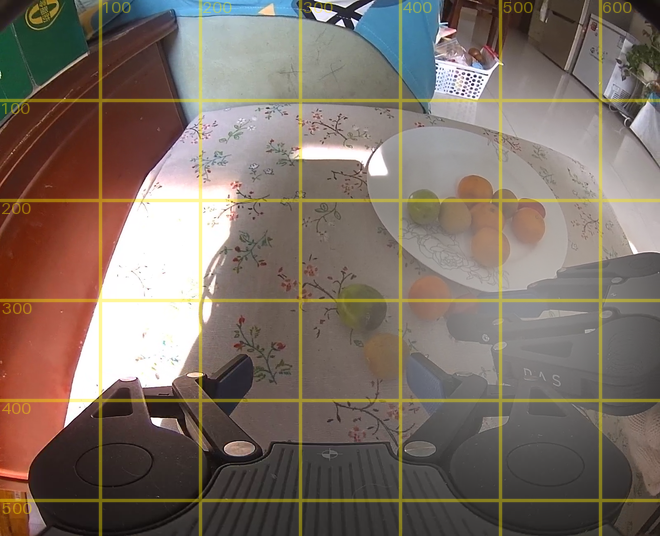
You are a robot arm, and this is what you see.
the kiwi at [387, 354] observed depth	17.8 cm
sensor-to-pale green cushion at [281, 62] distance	28.3 cm
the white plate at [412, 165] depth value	27.5 cm
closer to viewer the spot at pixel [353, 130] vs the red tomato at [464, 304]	The red tomato at [464, 304]
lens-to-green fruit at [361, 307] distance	19.1 cm
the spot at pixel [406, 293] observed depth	22.1 cm
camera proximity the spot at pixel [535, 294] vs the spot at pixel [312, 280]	The spot at pixel [535, 294]
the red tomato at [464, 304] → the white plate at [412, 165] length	15.1 cm
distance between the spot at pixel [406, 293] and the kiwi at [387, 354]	5.9 cm
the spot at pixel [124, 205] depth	25.0 cm
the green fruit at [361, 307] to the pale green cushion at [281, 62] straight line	29.5 cm
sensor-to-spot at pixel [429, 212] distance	22.1 cm
